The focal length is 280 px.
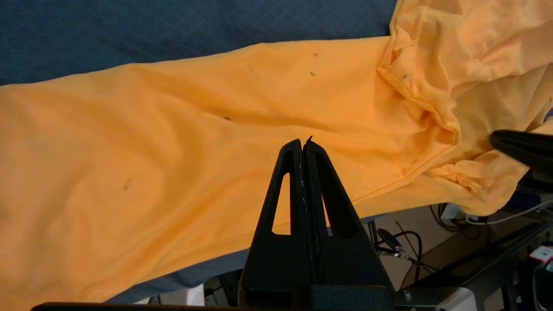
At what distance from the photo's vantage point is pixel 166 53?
0.587 feet

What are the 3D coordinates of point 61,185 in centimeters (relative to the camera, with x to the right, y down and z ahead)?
(-11.3, 1.4, 14.7)

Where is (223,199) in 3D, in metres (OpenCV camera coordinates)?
(-0.036, 0.028, 0.190)

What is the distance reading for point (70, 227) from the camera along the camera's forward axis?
0.493 feet

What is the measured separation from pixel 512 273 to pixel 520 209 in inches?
38.61

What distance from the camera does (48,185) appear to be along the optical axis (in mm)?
143

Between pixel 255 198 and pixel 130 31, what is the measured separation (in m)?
0.132

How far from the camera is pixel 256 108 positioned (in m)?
0.191

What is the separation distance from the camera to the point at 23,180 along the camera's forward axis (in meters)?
0.138

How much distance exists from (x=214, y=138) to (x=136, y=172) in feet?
0.163

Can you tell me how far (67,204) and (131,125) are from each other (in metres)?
0.053

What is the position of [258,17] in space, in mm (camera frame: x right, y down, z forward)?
(-13, -100, 198)

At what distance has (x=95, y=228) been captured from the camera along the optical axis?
157mm

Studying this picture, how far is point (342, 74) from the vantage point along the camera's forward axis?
0.219 metres

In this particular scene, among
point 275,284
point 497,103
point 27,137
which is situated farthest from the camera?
point 497,103

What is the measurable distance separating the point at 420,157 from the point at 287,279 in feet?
0.731

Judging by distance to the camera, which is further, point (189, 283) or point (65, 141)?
point (189, 283)

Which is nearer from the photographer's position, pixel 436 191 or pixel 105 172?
pixel 105 172

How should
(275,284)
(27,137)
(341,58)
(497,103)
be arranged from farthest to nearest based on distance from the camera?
(497,103), (341,58), (27,137), (275,284)

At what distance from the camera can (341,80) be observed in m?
0.220

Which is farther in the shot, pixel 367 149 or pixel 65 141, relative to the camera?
pixel 367 149

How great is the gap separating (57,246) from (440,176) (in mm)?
317

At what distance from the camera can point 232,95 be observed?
0.182 meters
